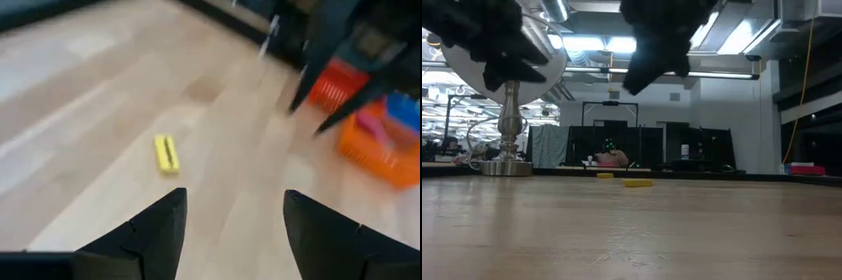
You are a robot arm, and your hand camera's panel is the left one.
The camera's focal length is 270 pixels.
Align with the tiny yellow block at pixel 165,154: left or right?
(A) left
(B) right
(A)
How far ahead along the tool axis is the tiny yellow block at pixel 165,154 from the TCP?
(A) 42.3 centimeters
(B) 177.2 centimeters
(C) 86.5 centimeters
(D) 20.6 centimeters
(D)
